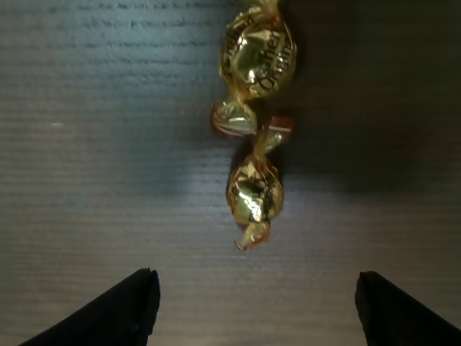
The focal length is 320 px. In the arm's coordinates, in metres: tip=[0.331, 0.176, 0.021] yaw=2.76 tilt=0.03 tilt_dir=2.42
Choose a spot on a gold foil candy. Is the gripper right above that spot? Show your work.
Gold foil candy: at (255, 192)
Where the gripper would land: (261, 227)
Error right in the picture: about -0.002 m
Error up in the picture: about 0.016 m
Picture right, in the arm's axes = (cos(yaw), sin(yaw)) = (cos(2.76), sin(2.76)) = (-0.928, 0.372)
Picture up, in the arm's axes = (-sin(yaw), cos(yaw)) = (-0.372, -0.928)
Move = error right * picture right + error up * picture up = -0.002 * (-0.928, 0.372) + 0.016 * (-0.372, -0.928) = (-0.004, -0.016) m
New position = tip + move = (0.331, 0.176) + (-0.004, -0.016) = (0.327, 0.160) m
Length of the move = sqrt((-0.004)^2 + (-0.016)^2) = 0.016 m
Lined up (within 0.02 m)? 0.016 < 0.02, so yes
